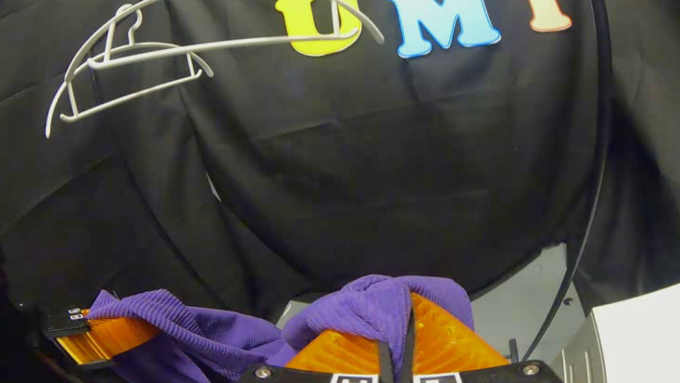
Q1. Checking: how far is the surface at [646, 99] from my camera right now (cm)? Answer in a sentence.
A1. The surface at [646, 99] sits about 47.0 cm away.

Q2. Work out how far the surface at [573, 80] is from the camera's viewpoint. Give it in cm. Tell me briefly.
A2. 73.9 cm, roughly.

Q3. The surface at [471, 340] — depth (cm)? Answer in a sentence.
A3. Its depth is about 9.3 cm.

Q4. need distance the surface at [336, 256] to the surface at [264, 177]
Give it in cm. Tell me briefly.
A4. Best guess: 45.7 cm.

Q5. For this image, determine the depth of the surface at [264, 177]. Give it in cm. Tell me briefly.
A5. Around 113.5 cm.

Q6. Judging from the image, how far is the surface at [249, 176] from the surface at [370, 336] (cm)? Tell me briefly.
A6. About 111.2 cm.

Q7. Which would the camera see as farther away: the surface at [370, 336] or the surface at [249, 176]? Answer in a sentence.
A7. The more distant is the surface at [249, 176].

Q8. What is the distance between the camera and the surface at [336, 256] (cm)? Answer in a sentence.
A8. The surface at [336, 256] sits about 119.9 cm away.

